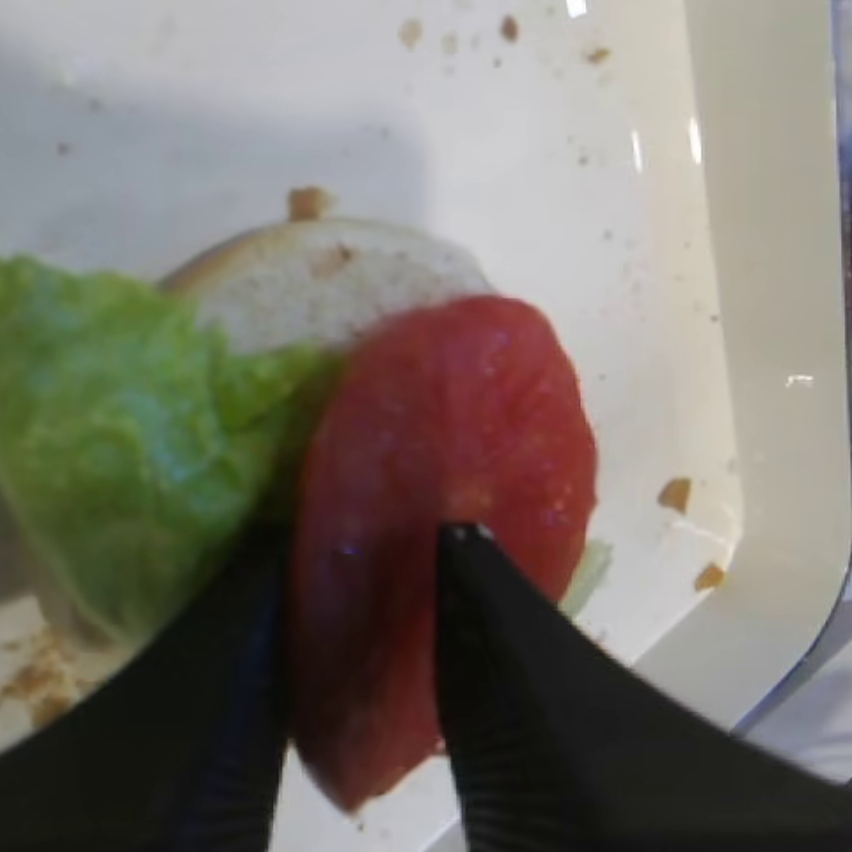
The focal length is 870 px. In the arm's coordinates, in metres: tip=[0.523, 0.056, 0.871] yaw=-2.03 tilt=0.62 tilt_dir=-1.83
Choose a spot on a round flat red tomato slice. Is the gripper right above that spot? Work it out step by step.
Round flat red tomato slice: pixel (439, 504)
Where the gripper would land: (370, 585)
Error right in the picture ~ 0.010 m
Error up in the picture ~ 0.011 m
Picture right, in the arm's axes = (cos(yaw), sin(yaw)) = (cos(-2.03), sin(-2.03)) = (-0.443, -0.896)
Picture up, in the arm's axes = (-sin(yaw), cos(yaw)) = (0.896, -0.443)
Move = error right * picture right + error up * picture up = 0.010 * (-0.443, -0.896) + 0.011 * (0.896, -0.443) = (0.005, -0.014) m
New position = tip + move = (0.523, 0.056) + (0.005, -0.014) = (0.528, 0.042) m
Distance to move = sqrt(0.005**2 + (-0.014)**2) = 0.015 m
Lined up (within 0.02 m)? 0.015 < 0.02, so yes
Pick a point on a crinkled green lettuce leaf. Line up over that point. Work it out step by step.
Crinkled green lettuce leaf: pixel (105, 433)
Where the gripper would land: (370, 585)
Error right in the picture ~ -0.033 m
Error up in the picture ~ 0.027 m
Picture right, in the arm's axes = (cos(yaw), sin(yaw)) = (cos(-2.03), sin(-2.03)) = (-0.443, -0.896)
Picture up, in the arm's axes = (-sin(yaw), cos(yaw)) = (0.896, -0.443)
Move = error right * picture right + error up * picture up = -0.033 * (-0.443, -0.896) + 0.027 * (0.896, -0.443) = (0.039, 0.018) m
New position = tip + move = (0.523, 0.056) + (0.039, 0.018) = (0.562, 0.074) m
Distance to move = sqrt(0.039**2 + 0.018**2) = 0.043 m
Lined up already (within 0.02 m)? 0.043 >= 0.02, so no
